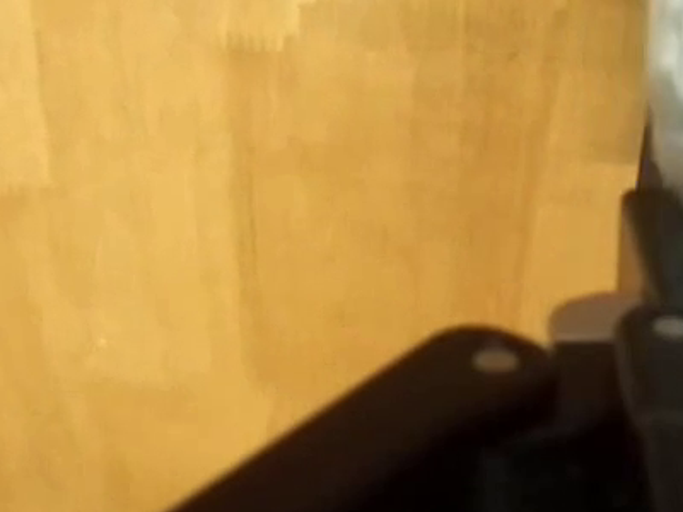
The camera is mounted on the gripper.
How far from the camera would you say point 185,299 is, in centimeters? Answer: roughly 43.7 cm
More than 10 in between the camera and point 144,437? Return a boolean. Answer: true
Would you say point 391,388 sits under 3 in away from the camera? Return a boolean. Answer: false
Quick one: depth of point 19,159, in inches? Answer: roughly 16.0 in
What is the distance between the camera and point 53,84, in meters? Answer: roughly 0.387 m
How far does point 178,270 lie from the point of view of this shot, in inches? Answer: roughly 16.9 in
